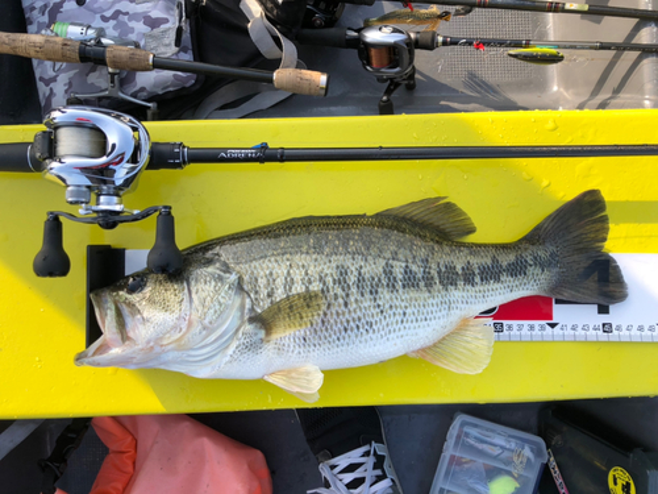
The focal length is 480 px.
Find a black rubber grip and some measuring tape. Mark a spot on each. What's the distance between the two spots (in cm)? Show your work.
Black rubber grip: at (165, 247), depth ≈ 37.1 cm
Measuring tape: at (559, 314), depth ≈ 49.3 cm
Gap across the image ≈ 37.4 cm
Depth gap = 49.3 - 37.1 = 12.2 cm
Straight-line distance = sqrt(gap across the image^2 + depth gap^2) = sqrt(37.4^2 + 12.2^2) = 39.3 cm
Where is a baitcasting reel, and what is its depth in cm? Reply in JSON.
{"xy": [98, 175], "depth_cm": 36.8}
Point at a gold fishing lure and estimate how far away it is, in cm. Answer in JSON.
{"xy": [412, 17], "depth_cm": 52.9}
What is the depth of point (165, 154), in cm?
41.8
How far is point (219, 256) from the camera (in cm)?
41.2
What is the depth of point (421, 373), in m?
0.493
